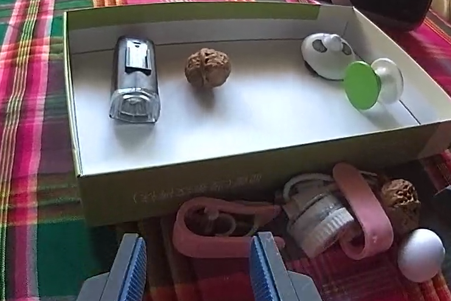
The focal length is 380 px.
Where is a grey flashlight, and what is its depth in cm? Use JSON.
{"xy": [134, 87], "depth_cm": 19.7}
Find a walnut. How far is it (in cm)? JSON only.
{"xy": [207, 66], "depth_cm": 21.8}
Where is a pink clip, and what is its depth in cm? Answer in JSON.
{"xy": [213, 224], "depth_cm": 15.6}
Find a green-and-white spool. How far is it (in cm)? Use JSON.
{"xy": [369, 84], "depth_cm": 22.9}
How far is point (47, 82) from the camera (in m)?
0.228
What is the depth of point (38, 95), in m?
0.219
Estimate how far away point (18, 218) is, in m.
0.160
